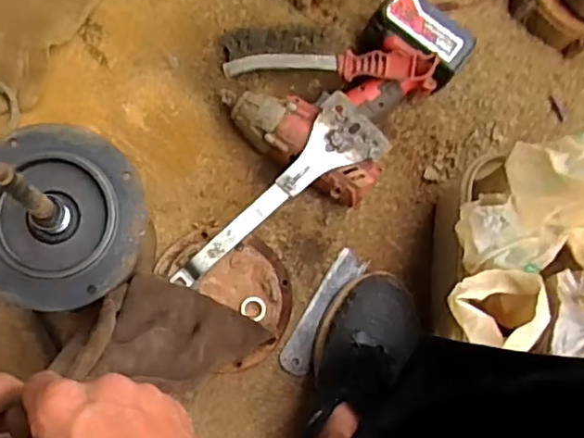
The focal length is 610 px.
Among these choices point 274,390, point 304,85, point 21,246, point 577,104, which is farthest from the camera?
point 577,104

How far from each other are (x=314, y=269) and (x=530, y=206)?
0.745ft

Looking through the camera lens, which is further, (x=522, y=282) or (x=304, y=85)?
(x=304, y=85)

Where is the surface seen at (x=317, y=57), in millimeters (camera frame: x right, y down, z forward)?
(24, -175, 698)

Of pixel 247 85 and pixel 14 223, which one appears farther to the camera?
pixel 247 85

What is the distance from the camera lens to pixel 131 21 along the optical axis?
0.71 metres

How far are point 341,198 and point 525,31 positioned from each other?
323 mm

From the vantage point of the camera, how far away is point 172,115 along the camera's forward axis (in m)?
0.70

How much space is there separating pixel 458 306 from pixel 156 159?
35.0 cm

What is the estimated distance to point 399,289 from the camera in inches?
26.02

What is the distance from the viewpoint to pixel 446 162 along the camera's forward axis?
2.460 feet

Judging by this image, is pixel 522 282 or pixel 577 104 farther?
pixel 577 104

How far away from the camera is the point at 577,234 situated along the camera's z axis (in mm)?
614

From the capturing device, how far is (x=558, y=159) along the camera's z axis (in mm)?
586

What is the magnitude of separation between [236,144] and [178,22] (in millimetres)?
160

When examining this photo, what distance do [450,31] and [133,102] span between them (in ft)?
1.15

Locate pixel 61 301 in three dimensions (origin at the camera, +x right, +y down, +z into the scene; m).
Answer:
(-0.181, 0.065, 0.460)

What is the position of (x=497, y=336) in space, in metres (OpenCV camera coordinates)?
(0.175, 0.104, 0.566)

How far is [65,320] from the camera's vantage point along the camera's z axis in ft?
2.08

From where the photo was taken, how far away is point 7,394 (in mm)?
324

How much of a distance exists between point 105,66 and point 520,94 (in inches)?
19.23

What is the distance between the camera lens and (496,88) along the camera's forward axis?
31.05 inches

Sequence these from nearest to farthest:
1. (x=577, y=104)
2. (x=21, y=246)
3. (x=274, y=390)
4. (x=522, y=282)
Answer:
1. (x=21, y=246)
2. (x=522, y=282)
3. (x=274, y=390)
4. (x=577, y=104)
